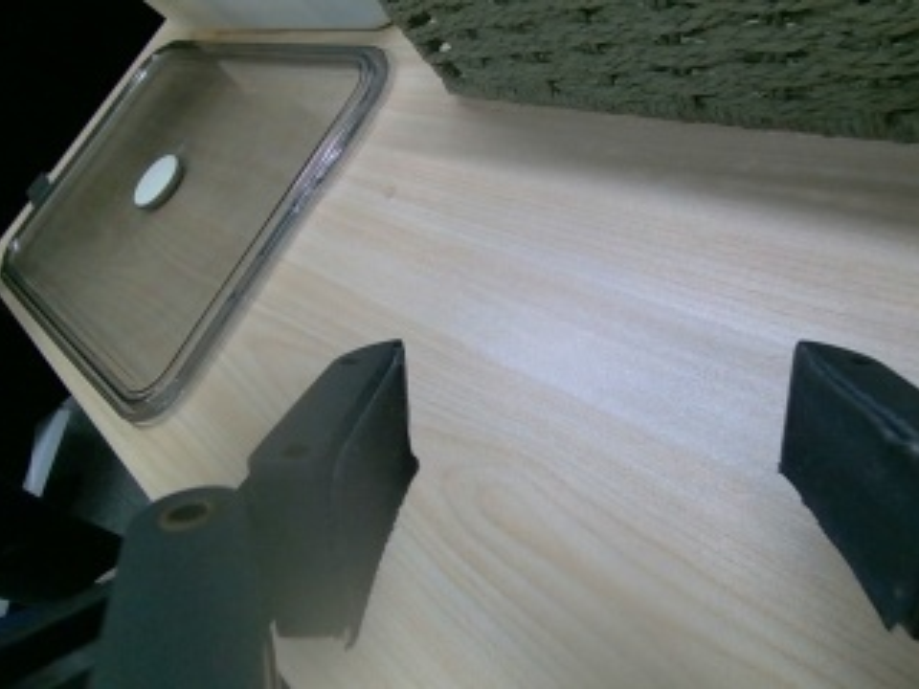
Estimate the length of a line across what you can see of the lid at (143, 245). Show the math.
Real size ≈ 20.5 cm
Endpoints: (69, 355), (279, 46)
Size in the image = √((279 − 69)² + (355 − 46)²) = 374 px
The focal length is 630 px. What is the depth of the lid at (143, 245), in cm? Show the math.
Distance from the camera = focal length × real size ÷ size in the image = 630 × 20.5 ÷ 374 = 34.5 cm
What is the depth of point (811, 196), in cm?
15.8
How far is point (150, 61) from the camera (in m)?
0.466
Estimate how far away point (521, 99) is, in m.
0.228
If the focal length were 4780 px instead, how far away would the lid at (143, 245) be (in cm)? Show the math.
Distance from the camera = focal length × real size ÷ size in the image = 4780 × 20.5 ÷ 374 = 262.0 cm
